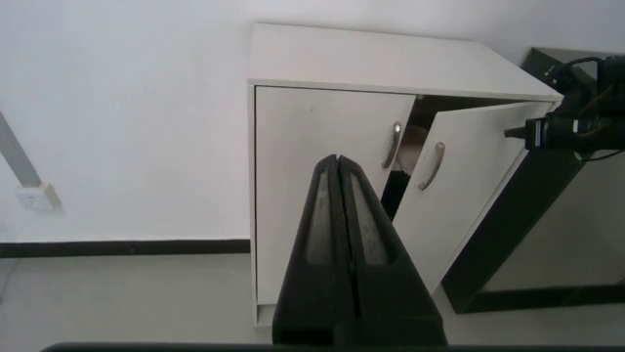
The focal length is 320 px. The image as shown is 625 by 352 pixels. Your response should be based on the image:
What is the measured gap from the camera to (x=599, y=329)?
1.131 meters

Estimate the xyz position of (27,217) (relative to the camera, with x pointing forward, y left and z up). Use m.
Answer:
(0.954, 0.853, -0.114)

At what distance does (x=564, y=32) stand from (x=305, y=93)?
2.429 feet

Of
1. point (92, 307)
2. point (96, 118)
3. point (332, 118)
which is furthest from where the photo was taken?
point (92, 307)

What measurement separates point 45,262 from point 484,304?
147.9 centimetres

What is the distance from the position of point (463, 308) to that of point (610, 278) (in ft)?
1.757

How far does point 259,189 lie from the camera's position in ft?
1.880

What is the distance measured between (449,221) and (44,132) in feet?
3.314

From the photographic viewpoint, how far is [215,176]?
0.935 m

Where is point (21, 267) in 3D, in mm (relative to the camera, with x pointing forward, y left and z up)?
(1031, 940, -285)

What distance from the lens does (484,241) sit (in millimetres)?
948

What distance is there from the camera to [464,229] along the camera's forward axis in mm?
772

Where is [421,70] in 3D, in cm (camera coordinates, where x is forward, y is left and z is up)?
(55.8, -19.2, 19.0)

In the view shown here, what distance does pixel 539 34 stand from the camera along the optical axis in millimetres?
774

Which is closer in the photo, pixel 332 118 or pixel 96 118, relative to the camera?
pixel 332 118

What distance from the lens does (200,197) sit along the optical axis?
979 mm

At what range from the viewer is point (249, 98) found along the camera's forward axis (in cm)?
44.9

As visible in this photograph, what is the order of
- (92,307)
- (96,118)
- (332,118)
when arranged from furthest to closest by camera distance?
(92,307), (96,118), (332,118)

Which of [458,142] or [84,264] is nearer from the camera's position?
[458,142]

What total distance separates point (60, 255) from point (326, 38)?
3.624 ft

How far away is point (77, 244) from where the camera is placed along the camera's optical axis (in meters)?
1.040

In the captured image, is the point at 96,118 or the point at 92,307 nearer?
the point at 96,118

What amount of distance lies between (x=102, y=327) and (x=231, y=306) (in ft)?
1.234
